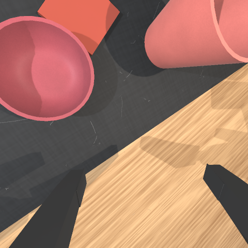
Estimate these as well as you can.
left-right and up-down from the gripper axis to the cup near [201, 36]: Right: 40 millimetres, then up: 88 millimetres.
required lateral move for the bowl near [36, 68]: Left.
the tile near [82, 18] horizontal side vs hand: Left.
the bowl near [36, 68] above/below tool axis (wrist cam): Up: 66 millimetres.
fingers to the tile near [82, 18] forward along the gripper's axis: 95 millimetres.
